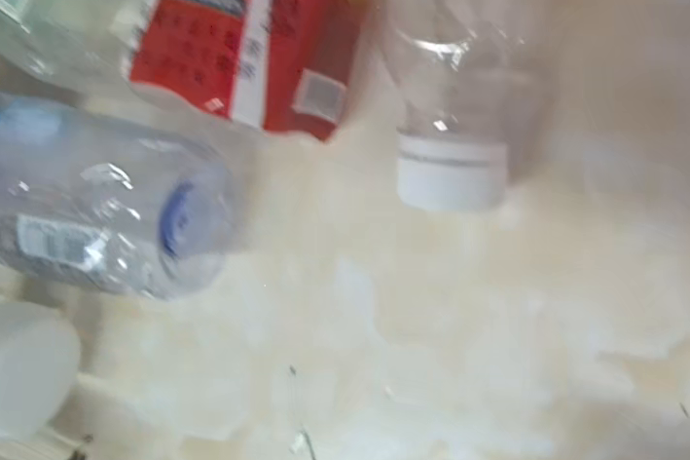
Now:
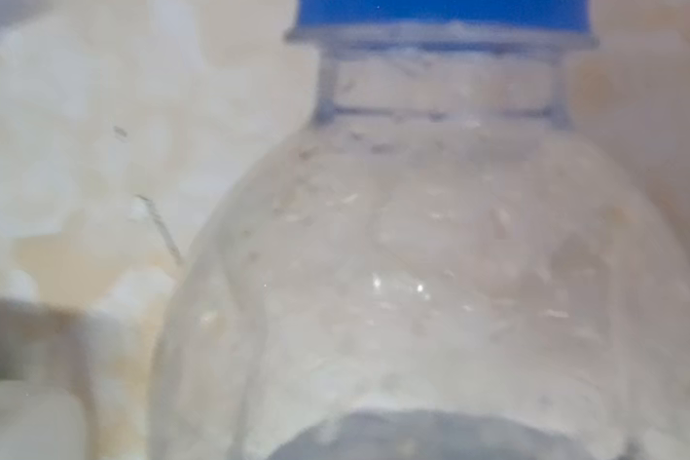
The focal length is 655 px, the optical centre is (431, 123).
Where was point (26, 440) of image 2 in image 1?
out of view
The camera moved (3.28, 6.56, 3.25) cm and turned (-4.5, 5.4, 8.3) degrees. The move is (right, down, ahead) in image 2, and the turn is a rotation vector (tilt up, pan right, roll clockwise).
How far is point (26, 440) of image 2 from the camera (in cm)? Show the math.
Match in image 1: out of view, so can't triangulate
Depth ≈ 16.6 cm
